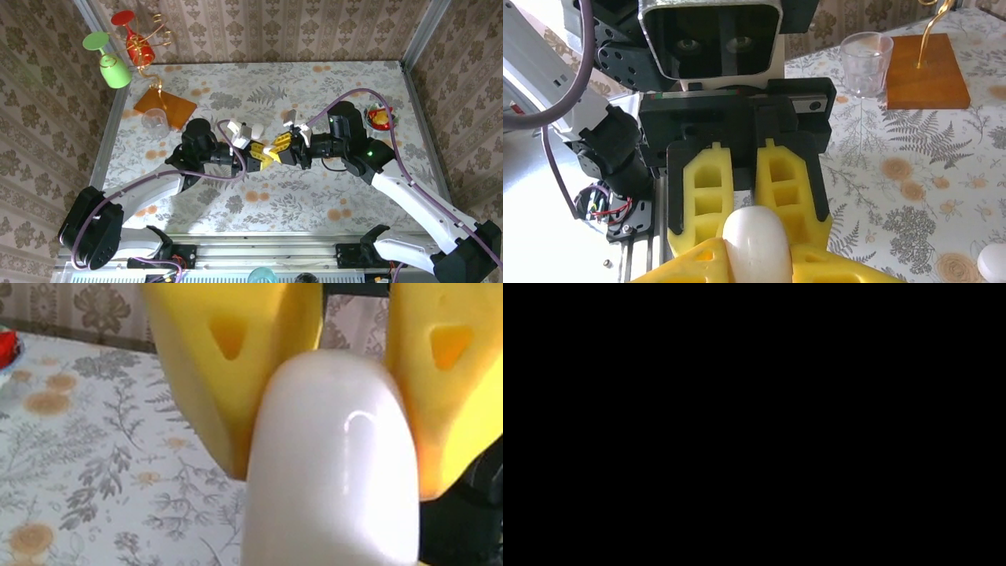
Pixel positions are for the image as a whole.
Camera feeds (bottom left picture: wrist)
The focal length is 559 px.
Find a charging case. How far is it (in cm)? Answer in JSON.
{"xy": [330, 509], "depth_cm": 5.6}
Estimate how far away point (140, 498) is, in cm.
45.2
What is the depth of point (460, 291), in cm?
7.1
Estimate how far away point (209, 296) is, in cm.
7.4
